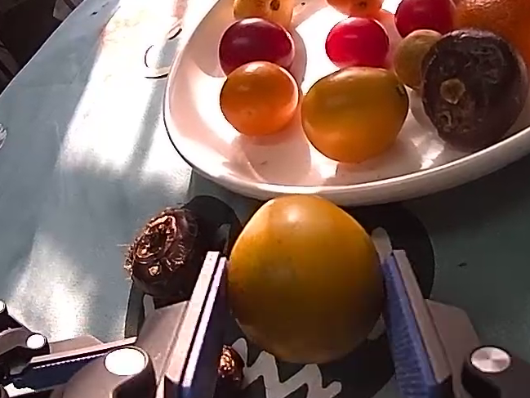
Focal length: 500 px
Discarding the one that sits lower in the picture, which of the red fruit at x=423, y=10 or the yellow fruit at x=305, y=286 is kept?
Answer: The red fruit
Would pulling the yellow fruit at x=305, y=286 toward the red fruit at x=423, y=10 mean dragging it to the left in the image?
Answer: No
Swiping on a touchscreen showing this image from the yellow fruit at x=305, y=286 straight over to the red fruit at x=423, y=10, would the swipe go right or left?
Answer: Right
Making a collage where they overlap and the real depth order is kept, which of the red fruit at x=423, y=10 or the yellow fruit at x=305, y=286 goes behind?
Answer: The red fruit
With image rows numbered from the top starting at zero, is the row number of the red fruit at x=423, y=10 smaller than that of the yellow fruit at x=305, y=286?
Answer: Yes
